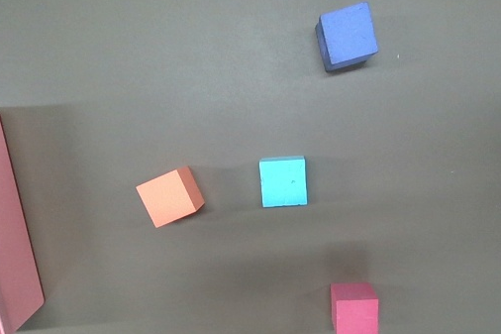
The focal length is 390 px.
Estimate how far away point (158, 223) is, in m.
0.505
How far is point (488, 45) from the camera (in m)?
0.512
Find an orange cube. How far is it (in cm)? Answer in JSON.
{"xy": [171, 195], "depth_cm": 49.8}
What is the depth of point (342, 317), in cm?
53.3
